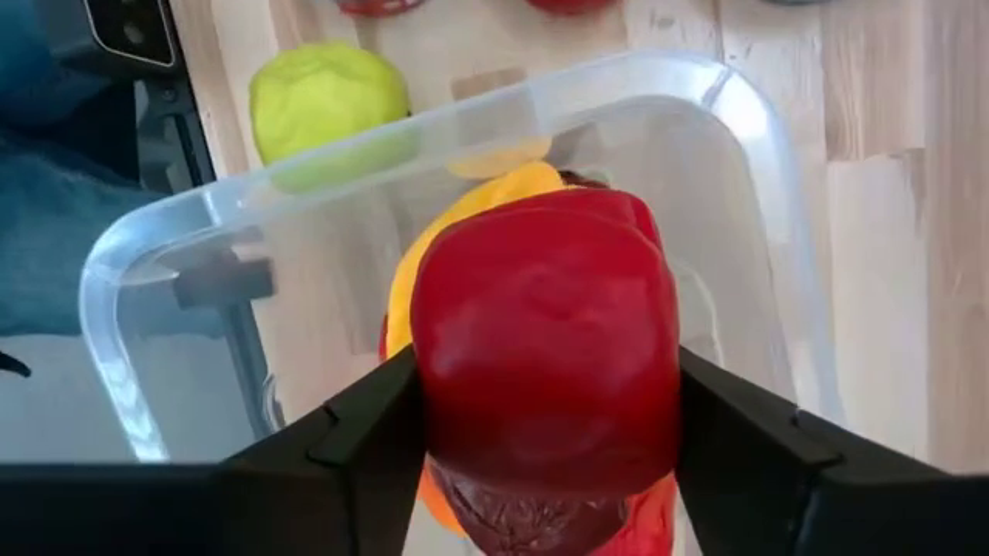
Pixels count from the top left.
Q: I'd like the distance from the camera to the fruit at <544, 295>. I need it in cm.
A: 8.1 cm.
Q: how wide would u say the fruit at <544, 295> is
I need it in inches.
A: 1.7 in.
